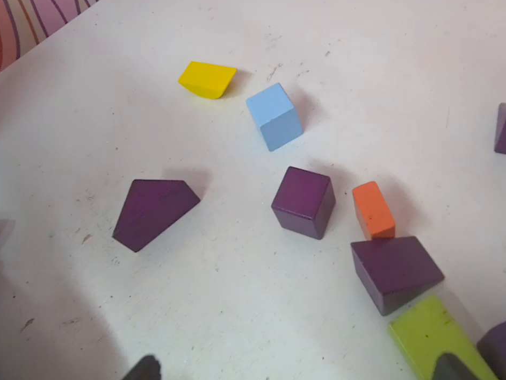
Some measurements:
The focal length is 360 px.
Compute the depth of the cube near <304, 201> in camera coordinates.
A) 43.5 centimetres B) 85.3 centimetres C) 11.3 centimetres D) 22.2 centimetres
D
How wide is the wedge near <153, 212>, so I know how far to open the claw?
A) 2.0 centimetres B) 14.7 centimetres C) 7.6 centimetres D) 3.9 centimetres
D
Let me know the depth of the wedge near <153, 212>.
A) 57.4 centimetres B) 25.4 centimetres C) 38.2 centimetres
B
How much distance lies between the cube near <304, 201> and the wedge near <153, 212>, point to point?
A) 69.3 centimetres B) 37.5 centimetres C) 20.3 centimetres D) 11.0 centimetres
D
